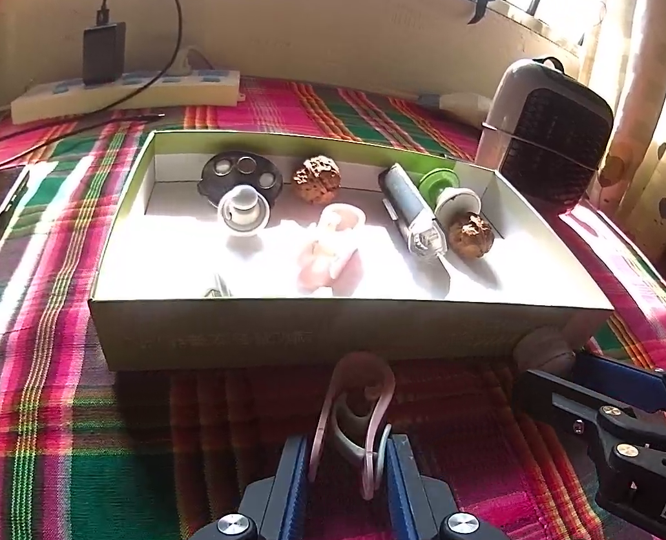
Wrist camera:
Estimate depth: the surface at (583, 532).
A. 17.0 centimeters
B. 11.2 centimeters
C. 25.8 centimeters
B. 11.2 centimeters

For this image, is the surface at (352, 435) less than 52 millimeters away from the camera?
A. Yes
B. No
B. No

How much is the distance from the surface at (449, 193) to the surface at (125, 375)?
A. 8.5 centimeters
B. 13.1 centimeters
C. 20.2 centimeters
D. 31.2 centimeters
C. 20.2 centimeters

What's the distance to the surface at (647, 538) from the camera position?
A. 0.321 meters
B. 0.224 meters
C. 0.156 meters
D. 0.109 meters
D. 0.109 meters

